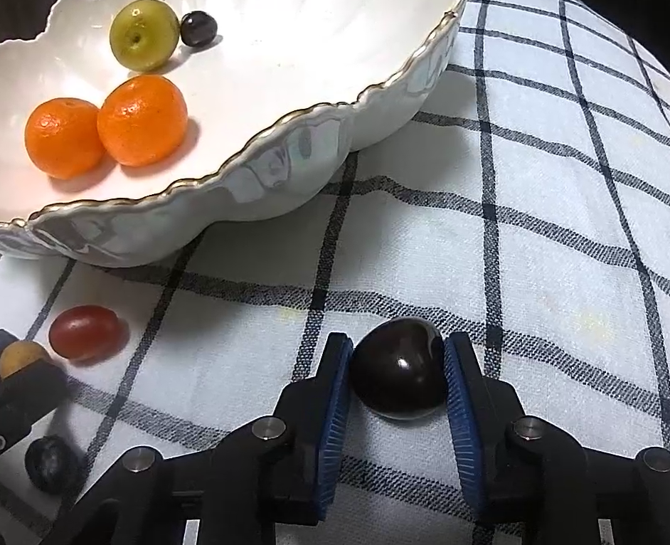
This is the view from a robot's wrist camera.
Input: Let me know the depth of the surface at (34,346).
1) 13.2 cm
2) 109.5 cm
3) 26.7 cm
4) 54.1 cm
Output: 1) 13.2 cm
Input: Let me know the depth of the surface at (497,94).
1) 20.1 cm
2) 139.2 cm
3) 38.3 cm
4) 73.1 cm
Output: 1) 20.1 cm
Input: Let me know the depth of the surface at (380,366).
1) 11.3 cm
2) 23.2 cm
Output: 1) 11.3 cm
Input: Let me know the depth of the surface at (188,403).
1) 13.3 cm
2) 6.1 cm
Output: 1) 13.3 cm
